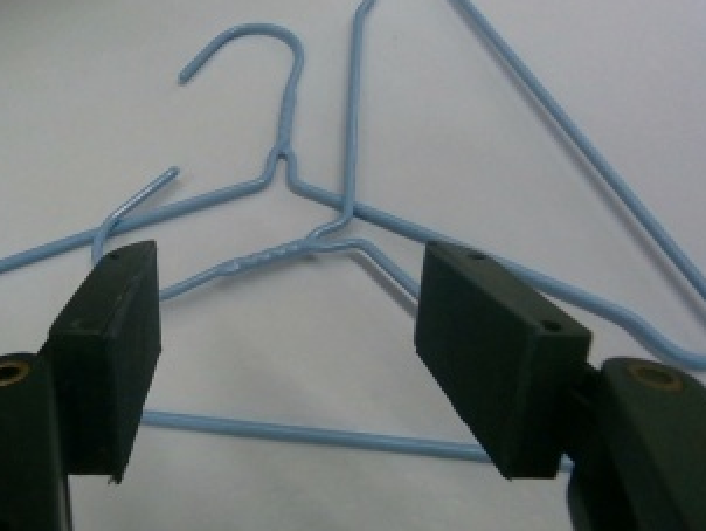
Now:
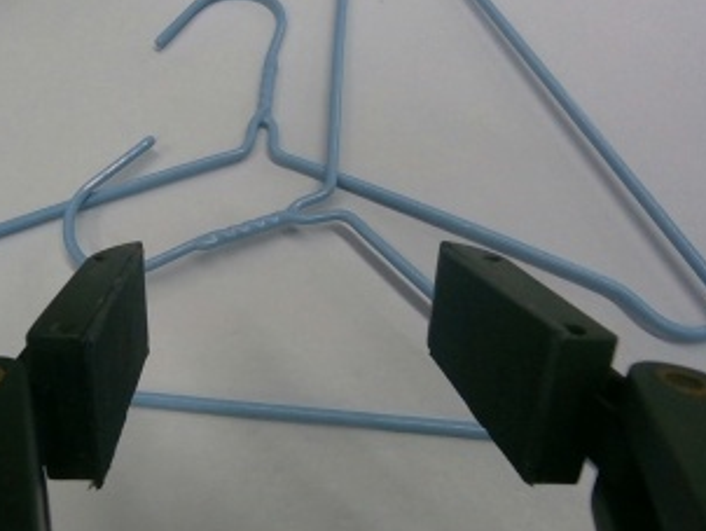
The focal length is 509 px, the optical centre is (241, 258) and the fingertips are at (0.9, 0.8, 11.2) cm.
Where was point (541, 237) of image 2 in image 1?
[554, 267]
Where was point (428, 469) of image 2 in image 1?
[443, 491]
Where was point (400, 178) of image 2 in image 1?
[415, 208]
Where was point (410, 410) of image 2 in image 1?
[425, 433]
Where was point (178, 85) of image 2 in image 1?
[201, 117]
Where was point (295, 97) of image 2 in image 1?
[313, 128]
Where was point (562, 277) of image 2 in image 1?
[572, 304]
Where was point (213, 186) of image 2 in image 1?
[235, 215]
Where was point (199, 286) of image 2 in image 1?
[222, 312]
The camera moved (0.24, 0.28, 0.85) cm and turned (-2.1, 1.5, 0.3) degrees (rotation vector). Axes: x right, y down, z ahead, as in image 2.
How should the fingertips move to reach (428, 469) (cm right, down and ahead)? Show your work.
In image 1: (443, 491)
Lens distortion: small
Corrected for the turn = (443, 491) rotated by (2.1, -1.5, -0.3) degrees = (426, 466)
Disparity in y = 466 − 469 = -3 px, too small to triangulate
Depth by eye ≈ 14.9 cm
Right of the camera = (x − centre x) × depth ÷ focal length = (428 − 241) × 14.9 ÷ 509 = 5.5 cm
Down from the camera = (y − centre y) × depth ÷ focal length = (469 − 258) × 14.9 ÷ 509 = 6.2 cm
Offset = (right, down, depth) − fingertips = (5.5, 6.2, 14.9) − (0.9, 0.8, 11.2) = (4.6, 5.4, 3.7) cm
Between the fingers? no
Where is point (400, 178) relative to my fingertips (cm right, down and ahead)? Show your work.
In image 1: (415, 208)
Lens distortion: small
Corrected for the turn = (415, 208) rotated by (2.1, -1.5, -0.3) degrees = (401, 189)
Disparity in y = 189 − 178 = 11 px
Pixels from centre = 189 − 258 = -69 px
Depth = (focal length × move down − pixels from centre × move ahead) ÷ disparity = (509 × 0.28 − (-69) × 0.85) ÷ 11 = (142.52 − (-58.65)) ÷ 11 = 201.17 ÷ 11 = 18.3 cm
Right of the camera = (x − centre x) × depth ÷ focal length = (400 − 241) × 18.3 ÷ 509 = 5.7 cm
Down from the camera = (y − centre y) × depth ÷ focal length = (178 − 258) × 18.3 ÷ 509 = -2.9 cm
Offset = (right, down, depth) − fingertips = (5.7, -2.9, 18.3) − (0.9, 0.8, 11.2) = (4.8, -3.7, 7.1) cm
Between the fingers? no
